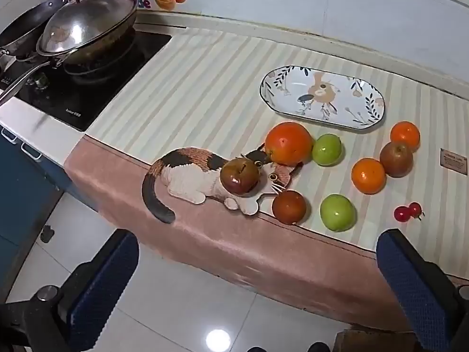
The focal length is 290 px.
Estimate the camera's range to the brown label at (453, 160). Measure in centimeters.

About 55 cm

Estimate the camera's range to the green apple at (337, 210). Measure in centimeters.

About 45 cm

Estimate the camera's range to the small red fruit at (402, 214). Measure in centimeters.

About 47 cm

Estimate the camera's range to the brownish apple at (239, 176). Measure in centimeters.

About 49 cm

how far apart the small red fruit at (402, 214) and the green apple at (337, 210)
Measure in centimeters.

About 13 cm

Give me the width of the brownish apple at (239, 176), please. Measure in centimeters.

About 7 cm

